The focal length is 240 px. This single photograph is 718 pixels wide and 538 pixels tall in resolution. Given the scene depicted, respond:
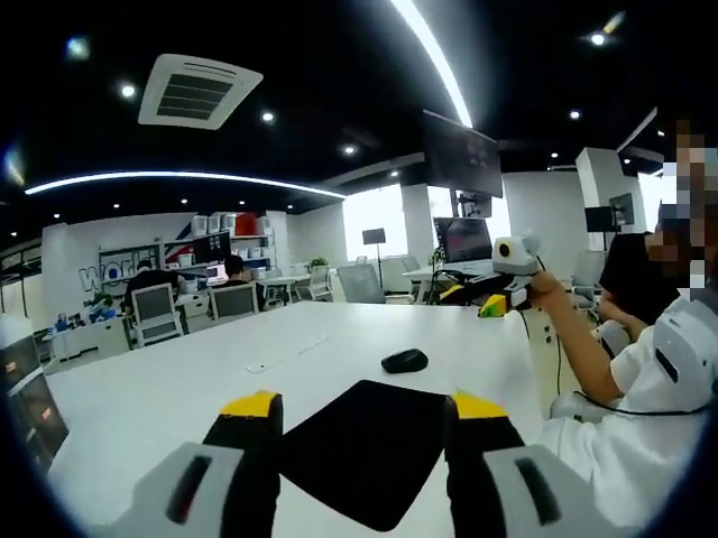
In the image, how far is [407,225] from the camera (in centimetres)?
524.0

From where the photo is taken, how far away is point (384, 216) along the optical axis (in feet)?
18.01

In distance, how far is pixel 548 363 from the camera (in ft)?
4.89

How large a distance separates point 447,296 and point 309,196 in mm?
5960

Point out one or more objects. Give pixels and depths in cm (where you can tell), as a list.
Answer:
- white short-sleeved shirt [662,376]
- small black mouse [404,361]: 45.2 cm
- white counter [168,381]

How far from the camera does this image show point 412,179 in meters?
4.96

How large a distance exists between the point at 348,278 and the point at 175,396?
5.864 feet

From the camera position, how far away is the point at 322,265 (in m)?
4.31

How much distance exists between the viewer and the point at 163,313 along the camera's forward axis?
157.1cm

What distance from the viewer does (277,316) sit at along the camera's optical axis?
3.460 feet

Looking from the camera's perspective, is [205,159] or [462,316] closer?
[462,316]

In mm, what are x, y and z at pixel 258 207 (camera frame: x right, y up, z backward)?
(-2666, 1953, -5376)

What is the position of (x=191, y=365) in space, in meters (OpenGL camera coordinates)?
(-0.480, -0.227, -0.502)

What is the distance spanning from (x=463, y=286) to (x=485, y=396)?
191mm

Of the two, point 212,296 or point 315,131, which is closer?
point 212,296

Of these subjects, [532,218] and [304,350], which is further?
[532,218]

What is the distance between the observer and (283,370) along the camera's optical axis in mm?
501

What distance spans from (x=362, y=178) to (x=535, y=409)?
5447 millimetres
